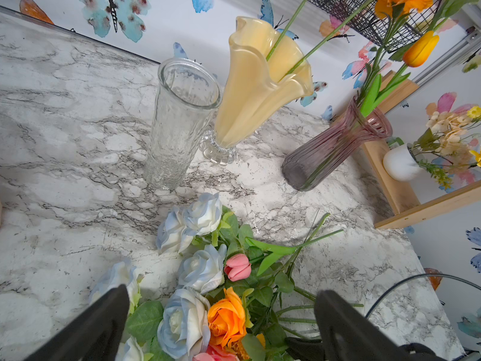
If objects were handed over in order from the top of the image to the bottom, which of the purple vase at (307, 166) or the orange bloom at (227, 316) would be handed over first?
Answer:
the purple vase
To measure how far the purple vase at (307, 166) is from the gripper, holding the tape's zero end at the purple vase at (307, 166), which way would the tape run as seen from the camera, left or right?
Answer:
left
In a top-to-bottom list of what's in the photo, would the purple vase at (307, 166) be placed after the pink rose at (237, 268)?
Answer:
no
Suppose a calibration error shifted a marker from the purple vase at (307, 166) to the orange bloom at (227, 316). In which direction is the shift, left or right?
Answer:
left
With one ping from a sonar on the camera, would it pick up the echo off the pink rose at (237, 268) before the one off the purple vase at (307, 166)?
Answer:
yes
